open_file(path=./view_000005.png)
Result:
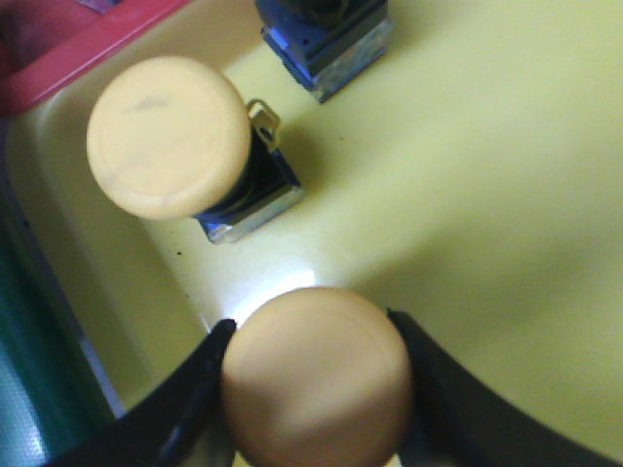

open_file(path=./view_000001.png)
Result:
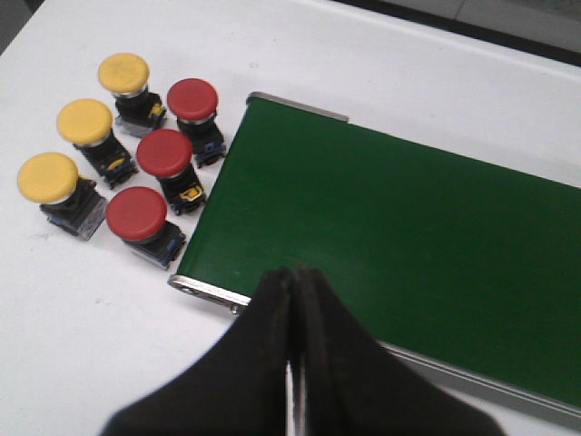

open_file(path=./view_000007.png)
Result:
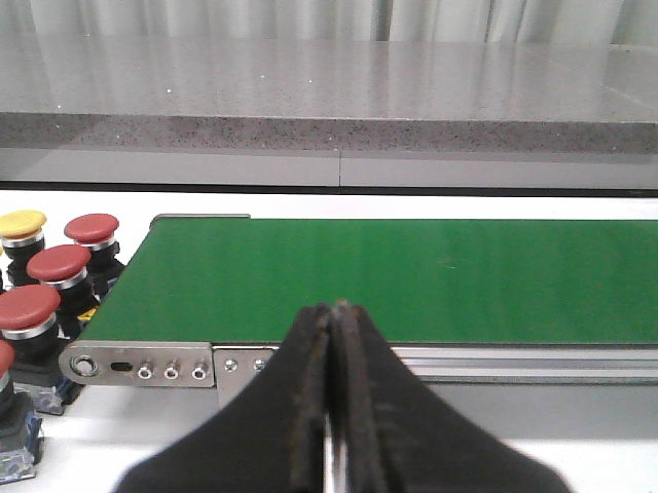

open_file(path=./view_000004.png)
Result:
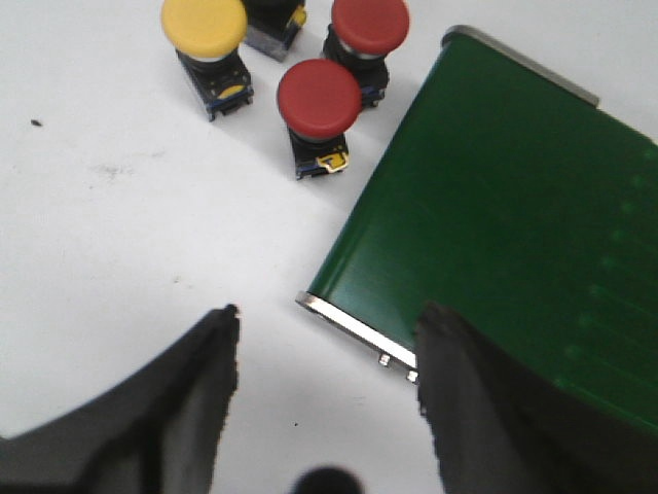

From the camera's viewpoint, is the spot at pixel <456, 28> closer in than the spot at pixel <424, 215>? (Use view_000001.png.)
no
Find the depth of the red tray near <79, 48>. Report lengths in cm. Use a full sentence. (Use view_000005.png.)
The red tray near <79, 48> has a depth from the camera of 16.4 centimetres.
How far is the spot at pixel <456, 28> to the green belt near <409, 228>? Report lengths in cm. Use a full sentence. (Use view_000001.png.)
From the spot at pixel <456, 28> to the green belt near <409, 228> it is 28.6 centimetres.
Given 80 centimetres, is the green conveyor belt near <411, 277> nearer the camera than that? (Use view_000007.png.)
yes
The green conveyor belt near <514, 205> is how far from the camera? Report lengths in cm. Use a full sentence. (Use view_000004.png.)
From the lens, the green conveyor belt near <514, 205> is about 23.5 centimetres away.
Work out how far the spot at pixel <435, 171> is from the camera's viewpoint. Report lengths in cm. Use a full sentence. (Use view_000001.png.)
The z-distance from the camera to the spot at pixel <435, 171> is 32.5 centimetres.
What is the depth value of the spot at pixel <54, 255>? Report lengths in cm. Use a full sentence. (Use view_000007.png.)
The spot at pixel <54, 255> is at a depth of 34.3 centimetres.
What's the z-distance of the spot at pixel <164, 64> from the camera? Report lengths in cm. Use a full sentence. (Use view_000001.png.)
From the lens, the spot at pixel <164, 64> is about 44.2 centimetres away.
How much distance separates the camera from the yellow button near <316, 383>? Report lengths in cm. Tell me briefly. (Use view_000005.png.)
The yellow button near <316, 383> sits 9.1 centimetres from the camera.
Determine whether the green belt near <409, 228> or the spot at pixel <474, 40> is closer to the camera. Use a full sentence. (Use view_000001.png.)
Of the green belt near <409, 228> and the spot at pixel <474, 40>, the lower depth value goes to the green belt near <409, 228>.
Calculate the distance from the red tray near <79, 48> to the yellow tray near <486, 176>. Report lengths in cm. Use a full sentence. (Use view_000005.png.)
The red tray near <79, 48> and the yellow tray near <486, 176> are 14.8 centimetres apart.
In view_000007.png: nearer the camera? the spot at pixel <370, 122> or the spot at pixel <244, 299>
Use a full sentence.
Between the spot at pixel <244, 299> and the spot at pixel <370, 122>, the nearer to the camera turns out to be the spot at pixel <244, 299>.
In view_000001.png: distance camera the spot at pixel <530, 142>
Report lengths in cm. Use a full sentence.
The distance between the lens and the spot at pixel <530, 142> is 42.2 centimetres.
